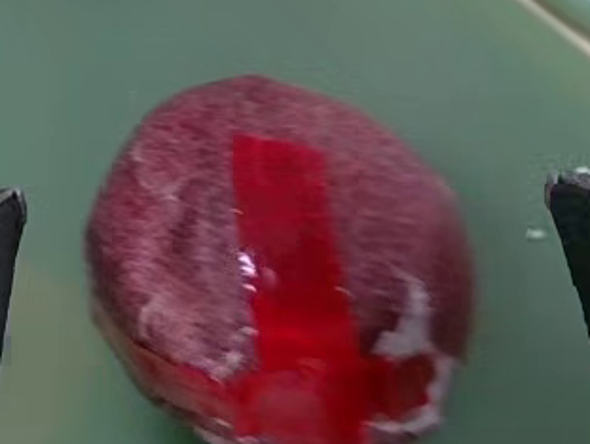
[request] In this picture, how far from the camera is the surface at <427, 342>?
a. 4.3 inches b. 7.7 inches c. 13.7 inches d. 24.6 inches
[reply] a
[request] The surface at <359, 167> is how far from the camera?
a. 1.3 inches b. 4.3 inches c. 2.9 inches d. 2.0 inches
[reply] b
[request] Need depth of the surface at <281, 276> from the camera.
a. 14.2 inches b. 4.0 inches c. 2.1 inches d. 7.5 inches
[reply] b
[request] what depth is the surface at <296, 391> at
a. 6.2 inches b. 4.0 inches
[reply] b
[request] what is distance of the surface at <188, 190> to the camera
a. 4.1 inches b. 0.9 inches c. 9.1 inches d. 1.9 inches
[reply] a
